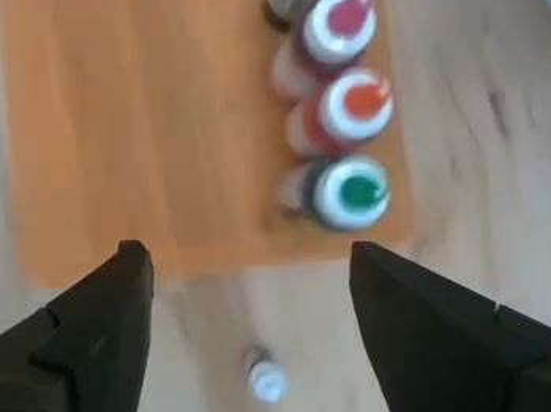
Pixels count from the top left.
**If the wrist camera were remounted upside down, on which side of the red-capped food coloring bottle at (344, 114) would the gripper show up in its photos, right or left?**
right

**Which way should the gripper move sideways to bump into the red-capped food coloring bottle at (344, 114), left or right, from the camera's view?**
right

**Seen from the wrist camera, if the white cap at (340, 24) were carried over to a box held by the gripper, which way would the white cap at (340, 24) move, right or left?**
left

**Would you disagree or agree that, from the camera's view, the white cap at (340, 24) is not on the gripper's right?**
disagree

